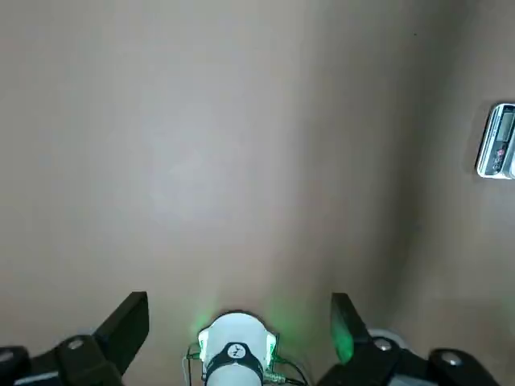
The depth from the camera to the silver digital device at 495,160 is 63 cm.
